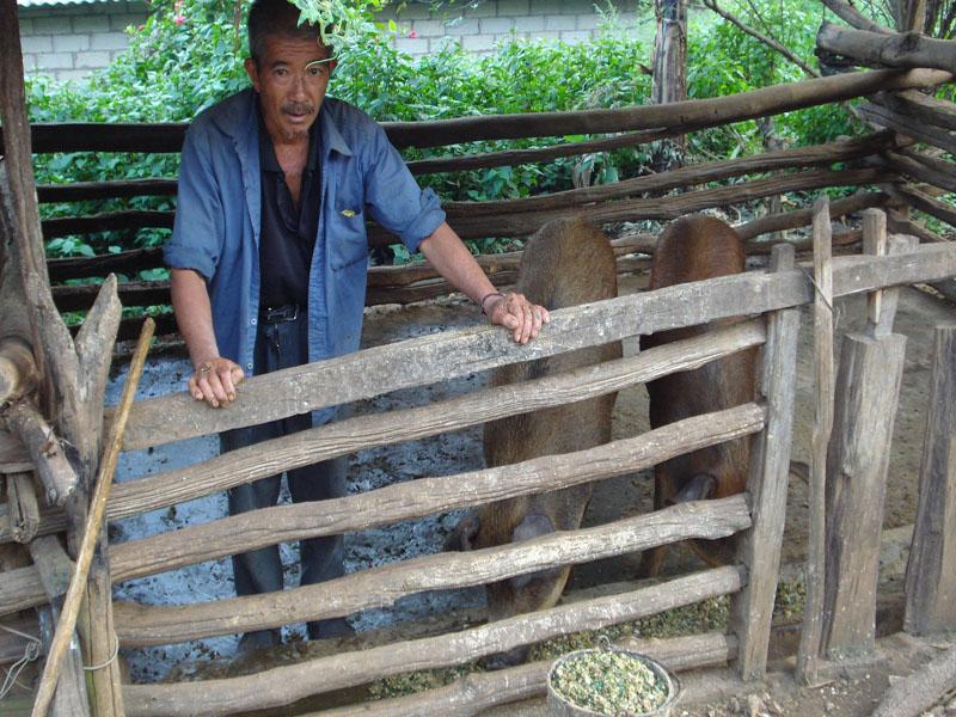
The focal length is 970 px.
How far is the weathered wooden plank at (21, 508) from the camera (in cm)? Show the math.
Edge pixels: (18, 473), (27, 543)
Actual span: about 17.4 cm
Apparent span = sqrt((27 - 18)^2 + (543 - 473)^2) = 71 px
Depth = focal length * actual span / apparent span = 970 * 17.4 / 71 = 237.7 cm
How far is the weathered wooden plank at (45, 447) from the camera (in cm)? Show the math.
Edge pixels: (17, 402), (70, 498)
Actual span: about 25.4 cm
Apparent span = sqrt((70 - 17)^2 + (498 - 402)^2) = 110 px
Depth = focal length * actual span / apparent span = 970 * 25.4 / 110 = 224.0 cm
